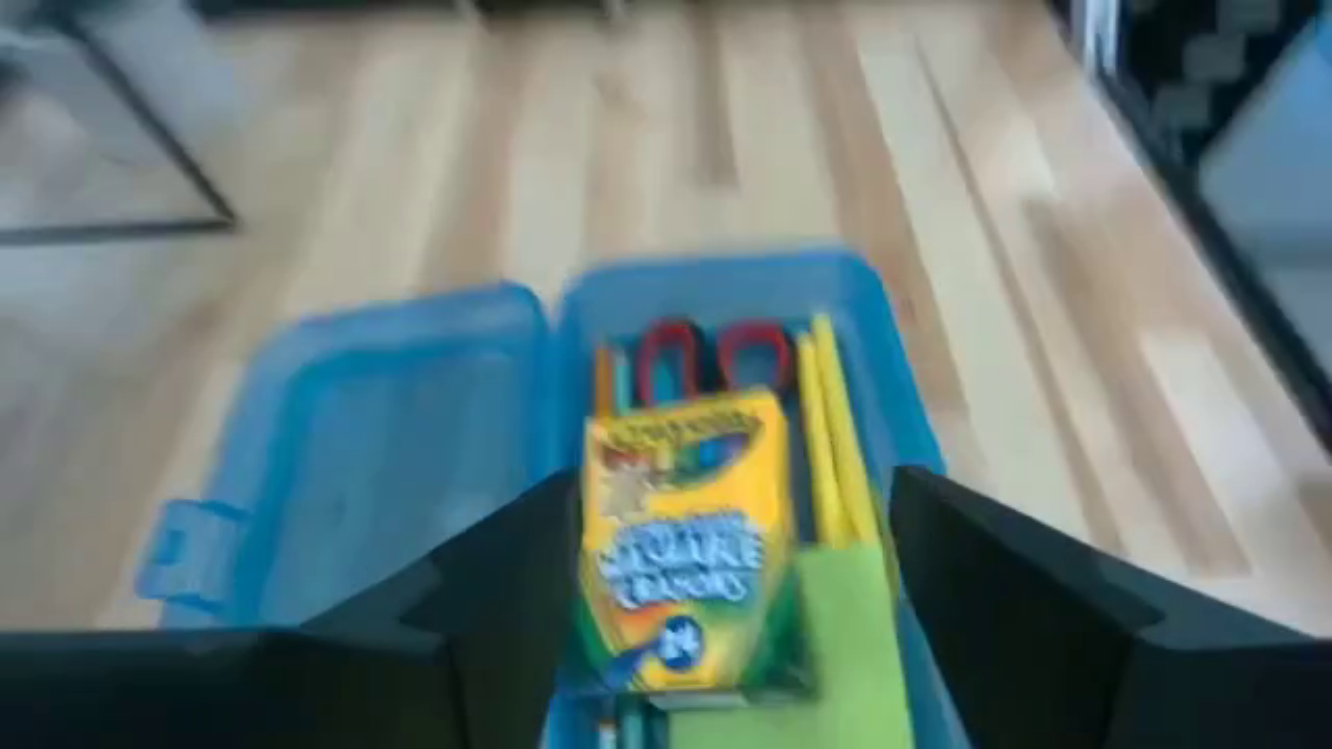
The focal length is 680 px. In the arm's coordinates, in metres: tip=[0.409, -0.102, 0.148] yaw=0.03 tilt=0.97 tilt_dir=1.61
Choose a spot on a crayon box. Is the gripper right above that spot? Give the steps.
Crayon box: pixel (683, 535)
Spot straight below the gripper: (717, 653)
Offset right in the picture: about -0.010 m
Offset up in the picture: about 0.035 m
Picture right, in the arm's axes = (cos(yaw), sin(yaw)) = (cos(0.03), sin(0.03)) = (1.000, 0.030)
Picture up, in the arm's axes = (-sin(yaw), cos(yaw)) = (-0.030, 1.000)
Move = offset right * picture right + offset up * picture up = -0.010 * (1.000, 0.030) + 0.035 * (-0.030, 1.000) = (-0.011, 0.035) m
Goal = tip + move = (0.409, -0.102) + (-0.011, 0.035) = (0.398, -0.067) m
Length of the move = sqrt((-0.011)^2 + 0.035^2) = 0.037 m
Lined up (within 0.02 m)? 0.037 >= 0.02, so no
